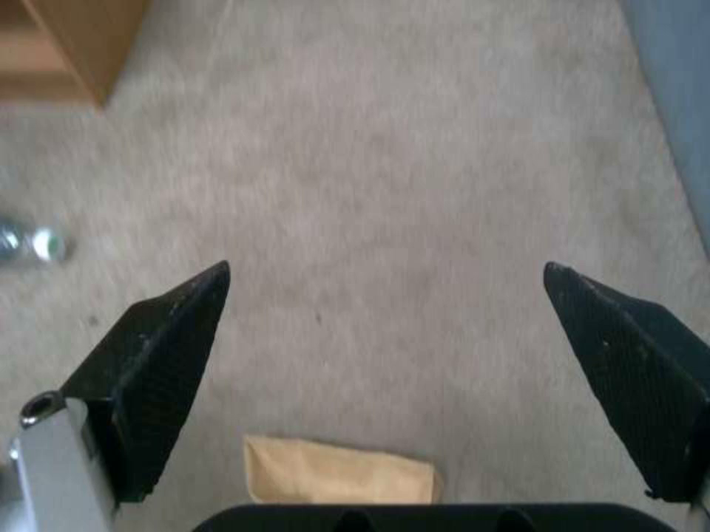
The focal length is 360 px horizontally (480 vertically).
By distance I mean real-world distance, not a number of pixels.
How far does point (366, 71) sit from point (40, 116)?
1.808ft

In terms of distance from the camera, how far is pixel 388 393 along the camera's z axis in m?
0.403

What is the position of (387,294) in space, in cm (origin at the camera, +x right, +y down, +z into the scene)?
(4.1, 2.5, 44.1)

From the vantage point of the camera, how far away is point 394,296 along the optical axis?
440mm

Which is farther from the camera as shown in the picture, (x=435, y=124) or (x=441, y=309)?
(x=435, y=124)

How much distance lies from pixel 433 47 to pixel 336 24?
7.09 inches

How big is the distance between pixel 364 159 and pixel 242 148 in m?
0.181

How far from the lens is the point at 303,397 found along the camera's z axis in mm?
408

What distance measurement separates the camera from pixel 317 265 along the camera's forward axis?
18.05 inches

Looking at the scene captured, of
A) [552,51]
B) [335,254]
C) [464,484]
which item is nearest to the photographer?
[464,484]

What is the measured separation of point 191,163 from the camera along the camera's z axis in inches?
21.11

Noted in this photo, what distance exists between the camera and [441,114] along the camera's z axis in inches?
21.95

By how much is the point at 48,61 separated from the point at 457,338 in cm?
73.6

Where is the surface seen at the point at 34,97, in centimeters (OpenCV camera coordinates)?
(-55.1, -22.2, 61.4)

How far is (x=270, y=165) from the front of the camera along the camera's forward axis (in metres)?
0.515

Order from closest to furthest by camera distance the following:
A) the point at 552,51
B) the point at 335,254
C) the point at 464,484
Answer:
the point at 464,484
the point at 335,254
the point at 552,51

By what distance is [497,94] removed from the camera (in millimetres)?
575

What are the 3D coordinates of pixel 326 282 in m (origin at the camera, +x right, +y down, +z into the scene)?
(-0.034, 0.014, 0.450)

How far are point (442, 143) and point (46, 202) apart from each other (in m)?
0.598

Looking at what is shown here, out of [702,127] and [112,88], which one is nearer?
[702,127]

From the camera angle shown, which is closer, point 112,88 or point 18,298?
point 18,298

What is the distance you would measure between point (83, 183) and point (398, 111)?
0.495 meters

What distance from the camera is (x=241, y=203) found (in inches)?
19.58
